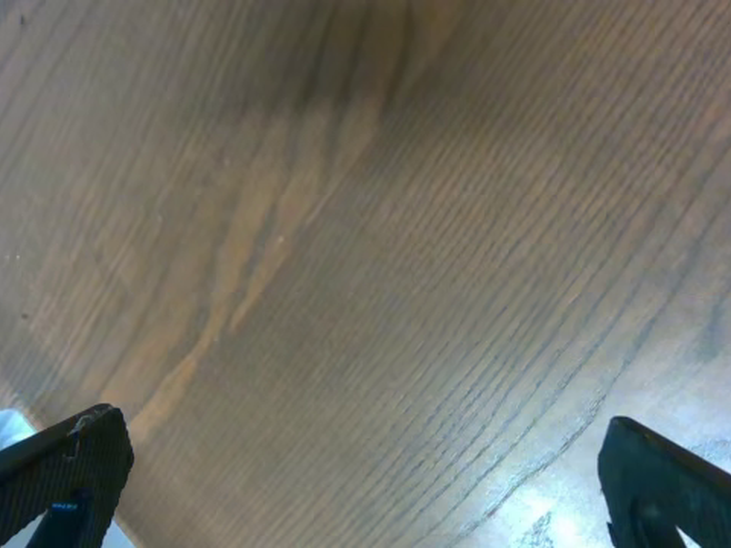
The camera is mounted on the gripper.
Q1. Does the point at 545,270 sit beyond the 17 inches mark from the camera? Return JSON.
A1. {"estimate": false}

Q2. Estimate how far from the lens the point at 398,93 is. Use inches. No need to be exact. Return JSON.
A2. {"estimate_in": 9}

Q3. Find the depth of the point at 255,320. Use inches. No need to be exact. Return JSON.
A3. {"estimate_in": 11}

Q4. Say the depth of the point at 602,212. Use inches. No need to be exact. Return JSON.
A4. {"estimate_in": 9}

